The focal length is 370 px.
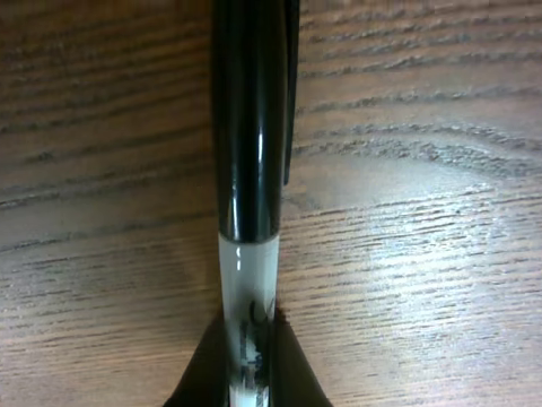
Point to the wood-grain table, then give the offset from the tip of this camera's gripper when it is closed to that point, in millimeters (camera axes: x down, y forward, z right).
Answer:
(457, 227), offset (-29, -10, 48)

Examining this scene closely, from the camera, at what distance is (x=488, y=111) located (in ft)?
0.239

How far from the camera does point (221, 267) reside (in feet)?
0.263

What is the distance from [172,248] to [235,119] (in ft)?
0.117

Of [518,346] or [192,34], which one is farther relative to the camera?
[518,346]

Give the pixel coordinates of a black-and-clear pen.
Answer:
[251, 136]

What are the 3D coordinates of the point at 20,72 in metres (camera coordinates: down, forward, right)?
(-0.024, 0.064, -0.046)

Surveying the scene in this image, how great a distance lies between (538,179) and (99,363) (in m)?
0.118

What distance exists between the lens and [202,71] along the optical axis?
2.61 inches

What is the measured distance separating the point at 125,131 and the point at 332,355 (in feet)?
0.260

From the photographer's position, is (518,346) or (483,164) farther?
(518,346)

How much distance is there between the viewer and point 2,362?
0.322ft

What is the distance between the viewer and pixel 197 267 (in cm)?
8.6

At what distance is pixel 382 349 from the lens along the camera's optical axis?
10.2 cm

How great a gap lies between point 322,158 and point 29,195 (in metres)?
0.063

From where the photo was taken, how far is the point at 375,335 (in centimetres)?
10.0

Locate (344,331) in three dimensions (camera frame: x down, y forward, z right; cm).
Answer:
(3.4, 9.8, 1.9)

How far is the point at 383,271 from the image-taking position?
0.295 feet
